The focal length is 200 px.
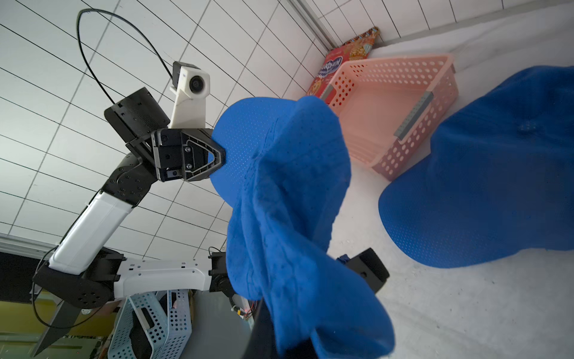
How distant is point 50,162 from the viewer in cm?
55.4

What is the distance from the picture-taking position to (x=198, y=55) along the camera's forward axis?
0.618 meters

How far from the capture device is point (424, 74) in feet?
1.269

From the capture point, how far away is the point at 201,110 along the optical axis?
0.926 feet

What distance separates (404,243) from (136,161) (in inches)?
17.57

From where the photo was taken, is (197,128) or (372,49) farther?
(372,49)

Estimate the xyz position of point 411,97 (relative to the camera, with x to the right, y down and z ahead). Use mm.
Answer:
(288, -166, 433)

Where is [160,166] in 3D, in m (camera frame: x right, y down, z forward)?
(-0.152, -0.016, 0.257)

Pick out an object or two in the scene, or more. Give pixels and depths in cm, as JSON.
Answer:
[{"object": "empty basket", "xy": [444, 89], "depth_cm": 33.7}]

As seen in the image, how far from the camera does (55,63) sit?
50.3 cm

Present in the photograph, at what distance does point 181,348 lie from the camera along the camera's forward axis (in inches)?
28.22

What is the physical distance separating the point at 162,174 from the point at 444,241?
39.9cm

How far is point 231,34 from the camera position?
25.10 inches

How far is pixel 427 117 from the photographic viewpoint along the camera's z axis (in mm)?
353

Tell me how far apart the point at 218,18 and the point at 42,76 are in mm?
475

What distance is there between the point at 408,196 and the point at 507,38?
0.987 feet

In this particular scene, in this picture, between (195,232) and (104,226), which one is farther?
(195,232)

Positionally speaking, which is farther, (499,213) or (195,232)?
(195,232)
